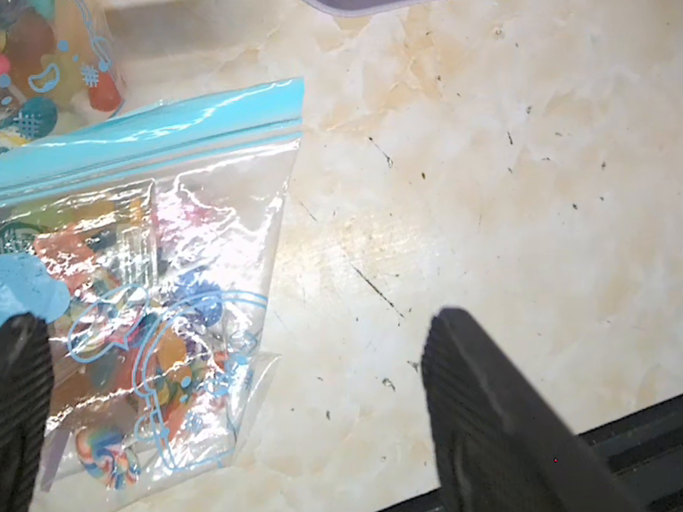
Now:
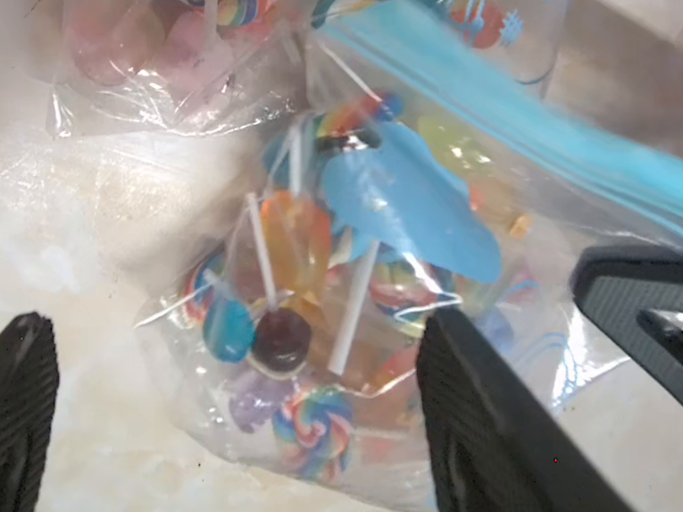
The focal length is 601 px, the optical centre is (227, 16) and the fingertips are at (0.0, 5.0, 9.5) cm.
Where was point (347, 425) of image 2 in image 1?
[120, 446]
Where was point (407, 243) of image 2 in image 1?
[39, 299]
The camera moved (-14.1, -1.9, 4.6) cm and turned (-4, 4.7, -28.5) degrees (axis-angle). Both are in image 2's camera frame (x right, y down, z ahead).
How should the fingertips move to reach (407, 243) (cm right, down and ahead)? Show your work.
Match in image 1: (39, 299)
Lens distortion: small
With the camera's turn undone = (39, 299) rotated by (4, -4.7, 28.5) degrees = (-115, 124)
Disparity in x = -115 - 407 = -522 px
Pixels from centre = -115 - 227 = -342 px
Depth = (focal length · move right - pixels from centre · move ahead) / disparity = (601 · (-14.1) - (-342) · 4.6) / (-522) = (-8474.1 - (-1573.2)) / (-522) = -6900.9 / (-522) = 13.2 cm
Right of the camera ≈ 4.0 cm
Down from the camera ≈ 4.7 cm
Offset = (right, down, depth) - fingertips = (4.0, 4.7, 13.2) - (0.0, 5.0, 9.5) = (4.0, -0.3, 3.7) cm
If I closed now, would that point be between the fingertips? no
